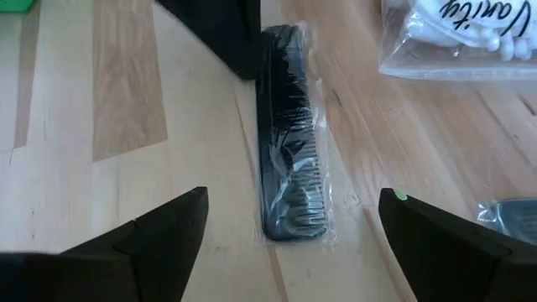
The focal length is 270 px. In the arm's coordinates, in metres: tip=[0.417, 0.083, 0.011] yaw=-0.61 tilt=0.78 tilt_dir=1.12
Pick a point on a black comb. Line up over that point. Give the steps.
Black comb: at (289, 151)
Where the gripper would land: (298, 209)
Error right in the image ≈ -0.003 m
Error up in the image ≈ 0.030 m
Image right, in the arm's axes = (cos(yaw), sin(yaw)) = (cos(-0.61), sin(-0.61)) = (0.820, -0.573)
Image up, in the arm's axes = (-sin(yaw), cos(yaw)) = (0.573, 0.820)
Move = error right · image right + error up · image up = -0.003 · (0.820, -0.573) + 0.030 · (0.573, 0.820) = (0.015, 0.026) m
New position = tip + move = (0.417, 0.083) + (0.015, 0.026) = (0.432, 0.109) m
Distance to move = √(0.015² + 0.026²) = 0.030 m
Lined up before the move (within 0.02 m)? 0.030 ≥ 0.02, so no
